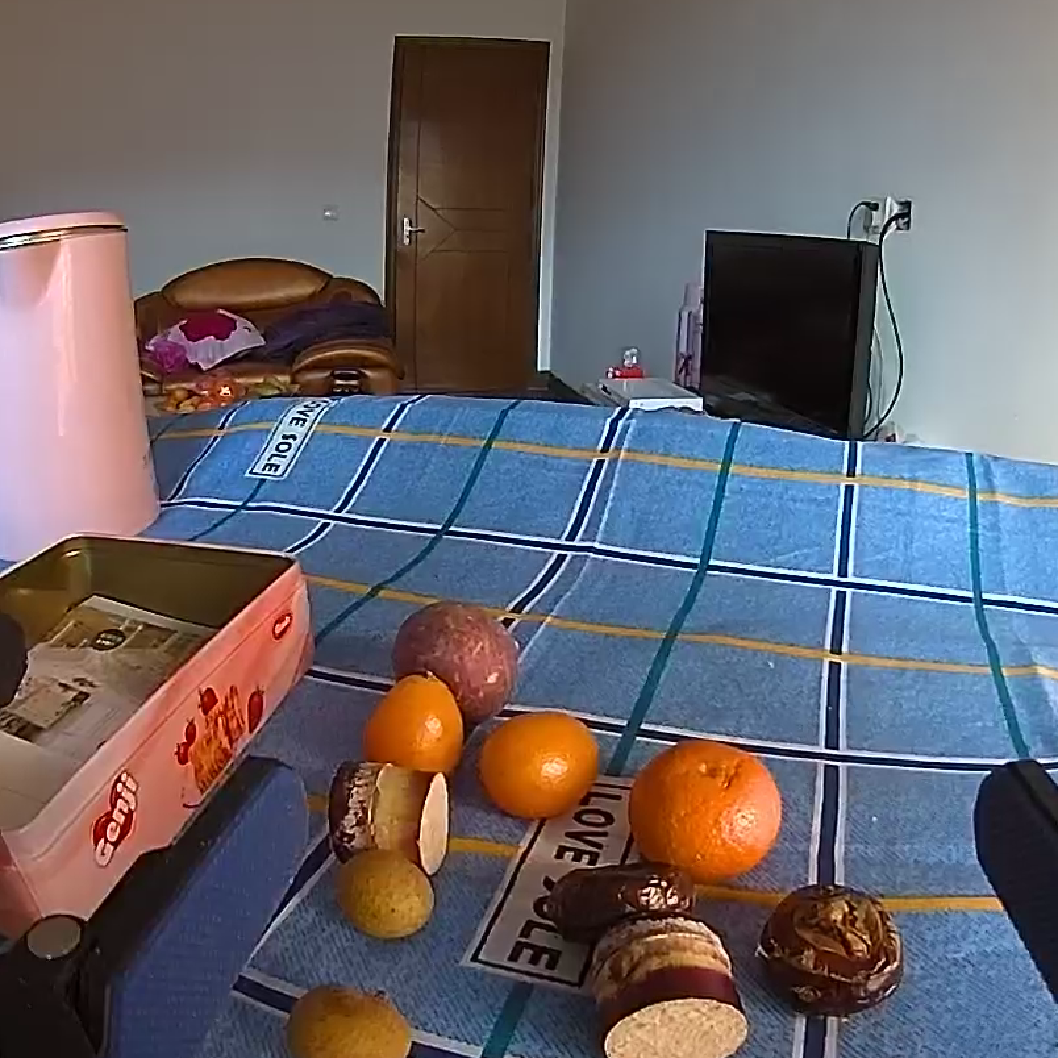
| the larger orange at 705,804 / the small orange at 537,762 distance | 57 millimeters |
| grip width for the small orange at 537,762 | 39 millimeters |
